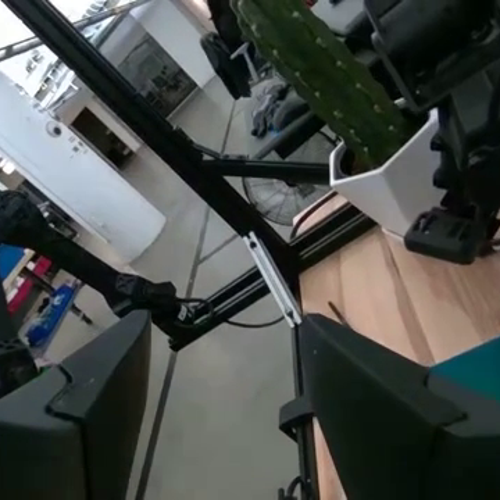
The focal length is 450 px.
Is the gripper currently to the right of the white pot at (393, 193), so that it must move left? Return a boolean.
False
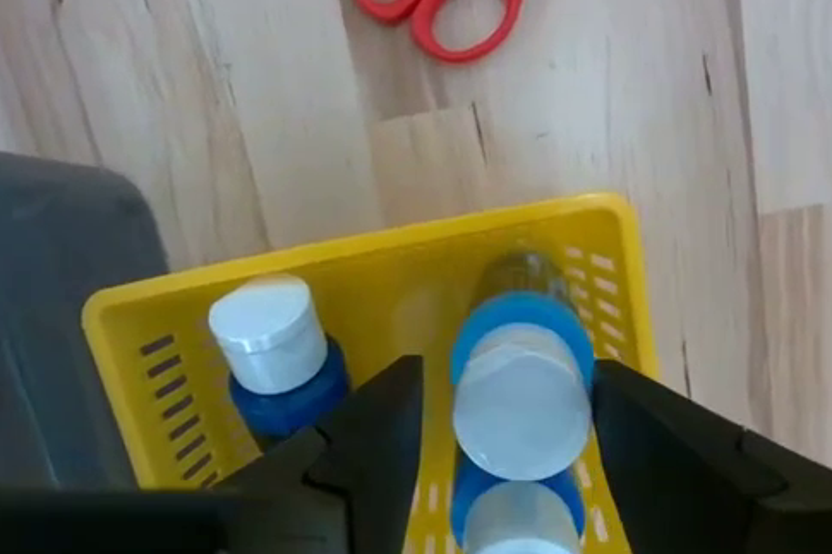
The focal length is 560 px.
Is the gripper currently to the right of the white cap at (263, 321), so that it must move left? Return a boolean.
True
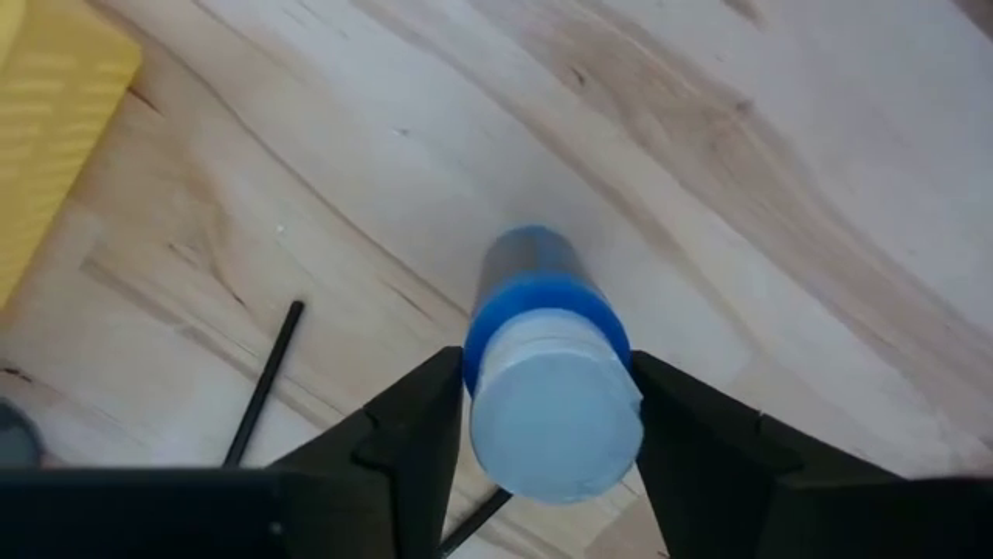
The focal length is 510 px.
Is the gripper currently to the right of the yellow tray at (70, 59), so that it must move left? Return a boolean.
True
